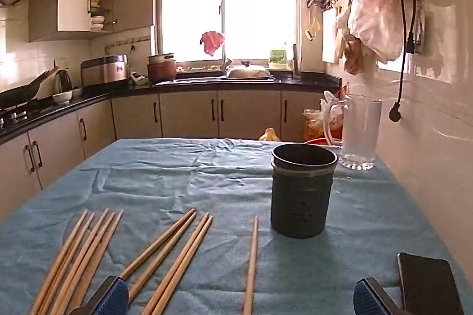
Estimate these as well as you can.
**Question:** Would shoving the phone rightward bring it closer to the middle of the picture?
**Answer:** No.

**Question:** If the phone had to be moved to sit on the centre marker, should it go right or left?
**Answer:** Left.

